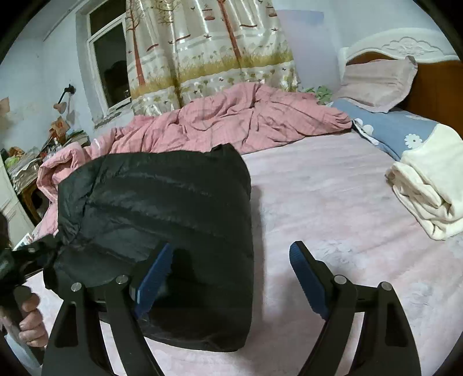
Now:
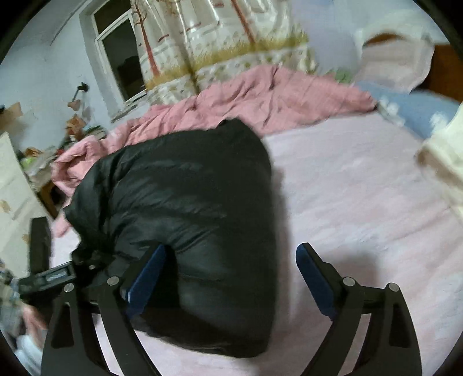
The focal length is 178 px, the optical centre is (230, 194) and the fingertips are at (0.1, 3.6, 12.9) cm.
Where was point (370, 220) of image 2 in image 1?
[338, 234]
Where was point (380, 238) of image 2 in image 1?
[346, 251]
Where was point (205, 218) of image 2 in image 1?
[189, 230]
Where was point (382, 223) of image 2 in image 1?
[350, 237]
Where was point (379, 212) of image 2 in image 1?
[348, 227]
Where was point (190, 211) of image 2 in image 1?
[174, 222]
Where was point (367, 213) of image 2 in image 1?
[336, 228]
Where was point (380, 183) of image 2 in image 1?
[351, 201]
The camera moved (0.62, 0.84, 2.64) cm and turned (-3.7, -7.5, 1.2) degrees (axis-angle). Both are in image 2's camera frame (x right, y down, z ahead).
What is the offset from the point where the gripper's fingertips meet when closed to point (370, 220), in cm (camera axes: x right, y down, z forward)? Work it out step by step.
Same point in image 1: (338, 234)
Lens distortion: too large to triangulate
Depth by eye ≈ 17.5 cm
Right of the camera ≈ 17.9 cm
Down from the camera ≈ 3.3 cm
Offset = (right, down, depth) - fingertips = (17.9, 3.3, 17.5) - (0.1, 3.6, 12.9) = (17.8, -0.3, 4.6) cm
Would the fingertips close on that exact spot? no
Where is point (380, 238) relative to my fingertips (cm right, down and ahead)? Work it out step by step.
Same point in image 1: (346, 251)
Lens distortion: too large to triangulate
Depth by eye ≈ 14.9 cm
Right of the camera ≈ 17.5 cm
Down from the camera ≈ 5.2 cm
Offset = (right, down, depth) - fingertips = (17.5, 5.2, 14.9) - (0.1, 3.6, 12.9) = (17.4, 1.6, 2.0) cm
Would the fingertips close on that exact spot? no
